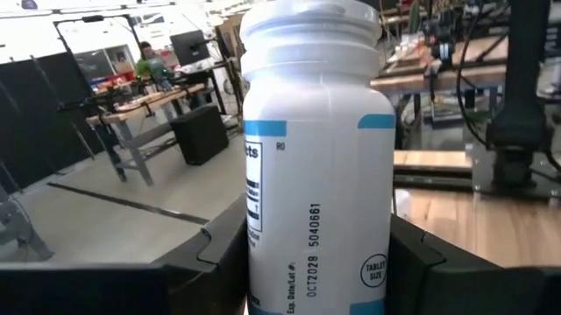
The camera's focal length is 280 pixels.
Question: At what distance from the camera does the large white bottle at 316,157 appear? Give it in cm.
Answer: about 6.5 cm

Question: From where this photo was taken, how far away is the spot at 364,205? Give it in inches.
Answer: about 2.7 in

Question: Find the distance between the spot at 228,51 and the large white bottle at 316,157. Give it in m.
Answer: about 5.134 m

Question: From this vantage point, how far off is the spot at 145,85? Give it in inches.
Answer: about 142.6 in

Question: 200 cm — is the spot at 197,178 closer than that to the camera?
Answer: no

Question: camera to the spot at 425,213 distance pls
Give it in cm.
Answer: about 53.7 cm

